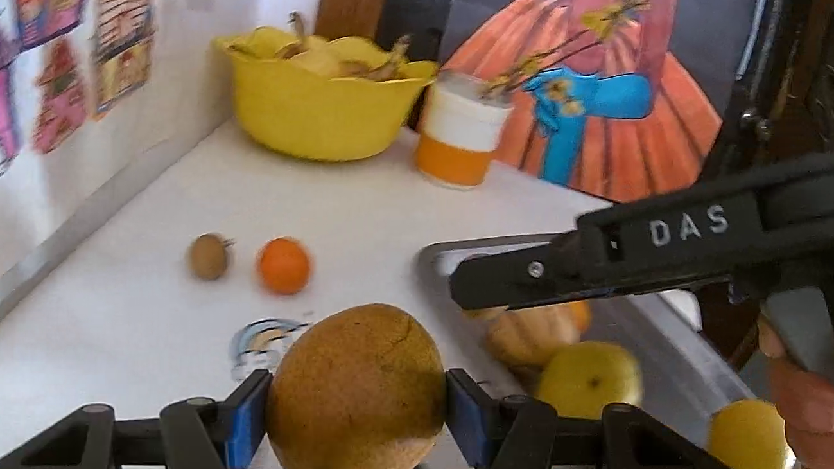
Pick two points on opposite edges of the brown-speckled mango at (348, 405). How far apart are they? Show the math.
Physical span ≈ 5.1 cm
Opposite edges: (271, 444), (440, 360)
Apparent span = √((440 - 271)² + (444 - 360)²) = 189 px
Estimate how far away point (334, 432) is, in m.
0.113
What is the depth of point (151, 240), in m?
0.287
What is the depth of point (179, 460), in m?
0.074
